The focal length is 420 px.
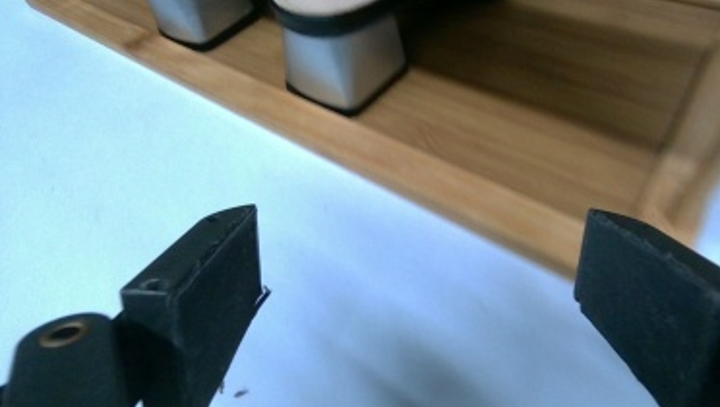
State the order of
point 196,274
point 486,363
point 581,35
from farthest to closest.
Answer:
point 581,35, point 486,363, point 196,274

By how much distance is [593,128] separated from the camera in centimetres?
18.8

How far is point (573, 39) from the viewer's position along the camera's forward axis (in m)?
0.229

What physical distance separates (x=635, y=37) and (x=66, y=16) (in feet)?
1.229

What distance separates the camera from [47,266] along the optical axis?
0.608ft

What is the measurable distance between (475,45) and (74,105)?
23.8 cm

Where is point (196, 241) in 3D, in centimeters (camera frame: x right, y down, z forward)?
(-3.0, 0.7, 7.8)

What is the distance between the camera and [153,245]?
185mm

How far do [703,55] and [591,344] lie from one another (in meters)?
0.175

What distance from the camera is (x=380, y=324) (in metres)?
0.151

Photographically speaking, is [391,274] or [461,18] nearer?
[391,274]

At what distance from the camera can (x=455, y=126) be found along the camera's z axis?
199 millimetres

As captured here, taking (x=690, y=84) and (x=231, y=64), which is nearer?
(x=690, y=84)

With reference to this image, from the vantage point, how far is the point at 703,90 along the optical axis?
7.52 inches

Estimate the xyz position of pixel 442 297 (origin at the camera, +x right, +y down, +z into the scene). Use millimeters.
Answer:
(30, 34, 154)

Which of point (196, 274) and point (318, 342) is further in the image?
point (318, 342)

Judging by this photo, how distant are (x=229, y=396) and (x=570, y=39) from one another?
0.791 ft

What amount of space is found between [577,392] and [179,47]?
273mm

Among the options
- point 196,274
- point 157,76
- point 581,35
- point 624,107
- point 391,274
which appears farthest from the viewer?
point 157,76

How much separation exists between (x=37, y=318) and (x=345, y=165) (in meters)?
0.138

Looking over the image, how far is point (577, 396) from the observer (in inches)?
5.07

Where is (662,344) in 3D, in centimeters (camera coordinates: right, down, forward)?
(5.2, 2.4, 6.9)

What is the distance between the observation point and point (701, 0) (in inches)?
9.24
